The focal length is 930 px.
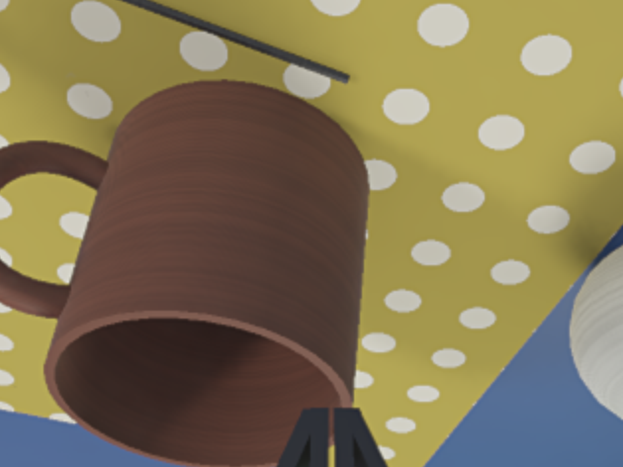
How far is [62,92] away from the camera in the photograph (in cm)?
29.9

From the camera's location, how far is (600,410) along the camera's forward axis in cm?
41.5

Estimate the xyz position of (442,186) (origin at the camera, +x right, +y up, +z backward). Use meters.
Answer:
(0.044, 0.015, -0.315)

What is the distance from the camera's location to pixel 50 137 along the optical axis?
1.034ft

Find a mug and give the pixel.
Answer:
(196,244)

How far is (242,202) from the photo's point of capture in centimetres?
25.8

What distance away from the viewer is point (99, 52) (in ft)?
0.938

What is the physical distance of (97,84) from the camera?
29.5 cm

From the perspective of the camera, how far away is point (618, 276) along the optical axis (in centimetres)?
29.5

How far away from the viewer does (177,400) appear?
310 mm

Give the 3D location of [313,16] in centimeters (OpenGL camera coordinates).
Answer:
(0.1, 6.0, -26.9)
